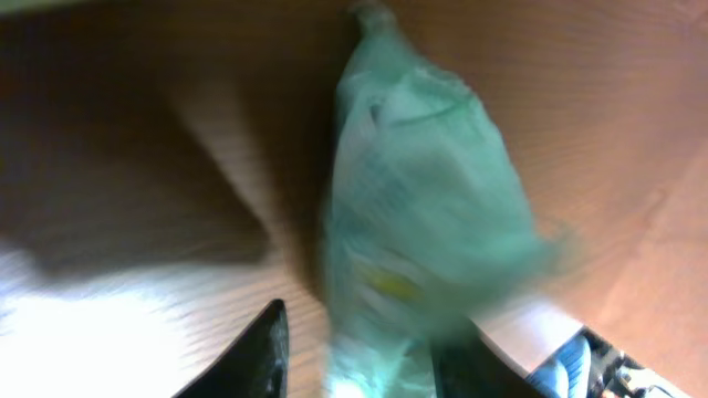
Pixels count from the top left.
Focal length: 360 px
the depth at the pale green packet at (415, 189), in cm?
9.8
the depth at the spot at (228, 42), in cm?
7.3
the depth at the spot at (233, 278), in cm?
10.0
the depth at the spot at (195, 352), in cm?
10.4
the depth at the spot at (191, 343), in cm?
10.2
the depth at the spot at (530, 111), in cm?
15.9
